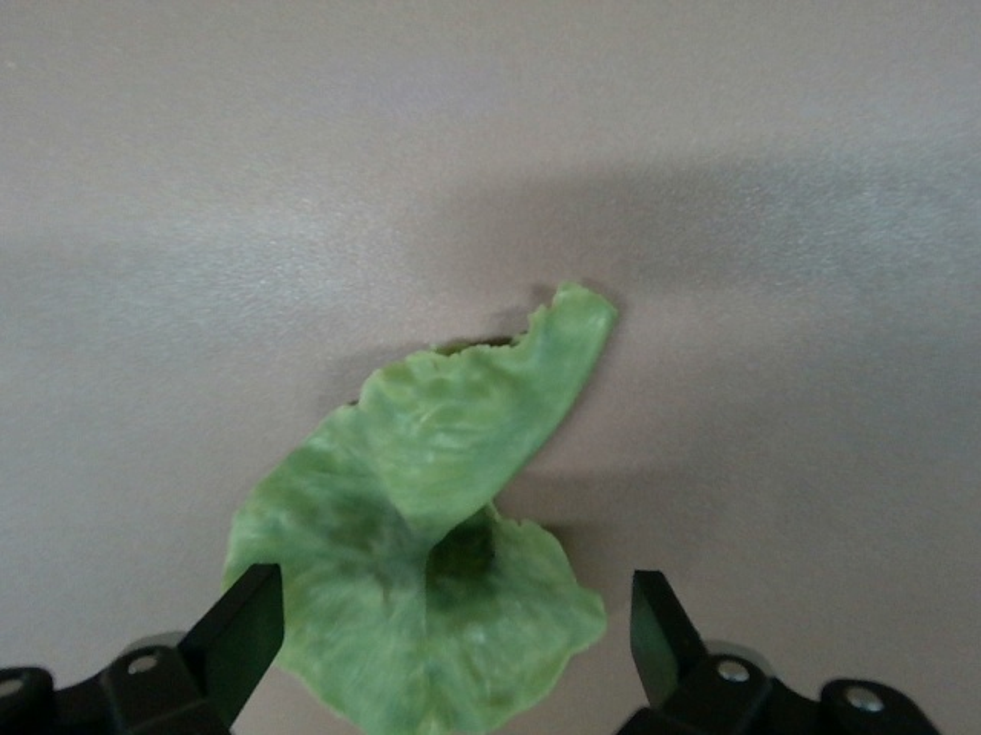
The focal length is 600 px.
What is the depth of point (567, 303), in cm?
14.8
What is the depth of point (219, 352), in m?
0.167
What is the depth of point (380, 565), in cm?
16.3
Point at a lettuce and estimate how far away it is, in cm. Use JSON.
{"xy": [440, 613], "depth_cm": 16.7}
